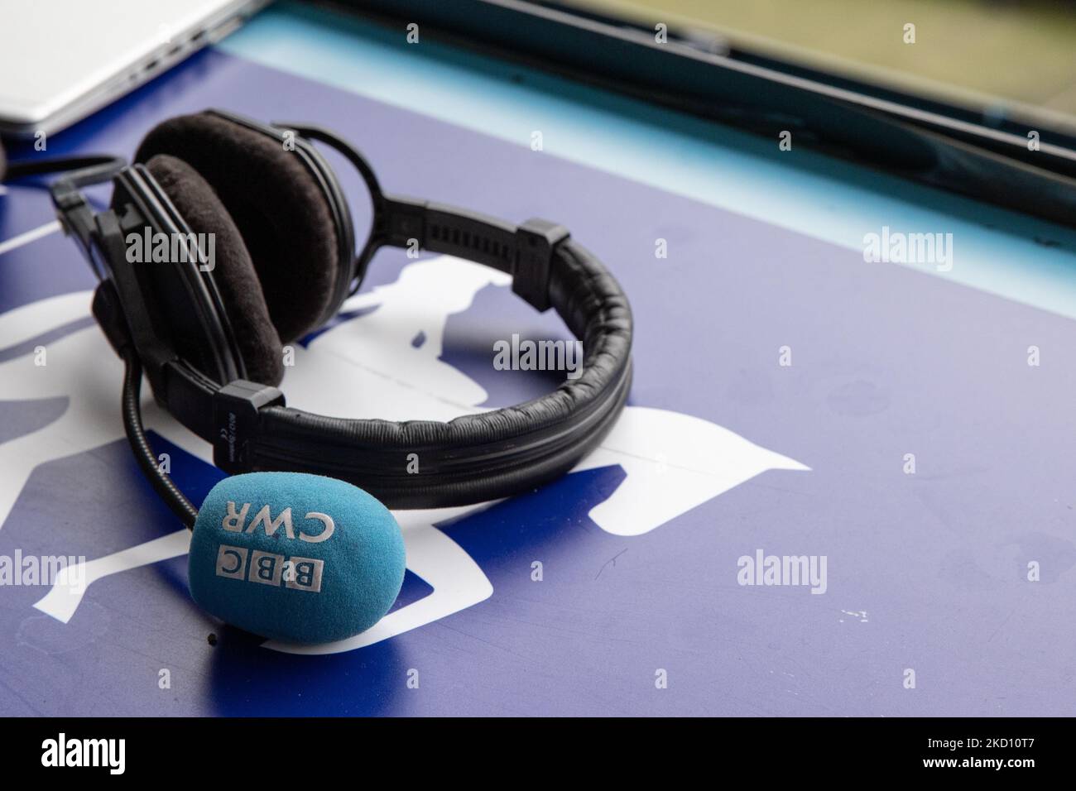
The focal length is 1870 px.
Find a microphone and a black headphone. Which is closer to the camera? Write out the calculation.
Microphone: pixel (296, 557), depth: about 52.1 cm
Black headphone: pixel (300, 295), depth: about 63.1 cm
Compare the depths: 52.1 < 63.1
Closer to the camera: microphone
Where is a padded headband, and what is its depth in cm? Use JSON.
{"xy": [390, 444], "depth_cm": 56.7}
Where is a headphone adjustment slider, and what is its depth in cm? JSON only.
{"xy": [239, 422], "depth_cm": 57.5}
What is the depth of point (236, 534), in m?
0.525
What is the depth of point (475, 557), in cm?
58.5
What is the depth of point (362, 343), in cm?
67.8
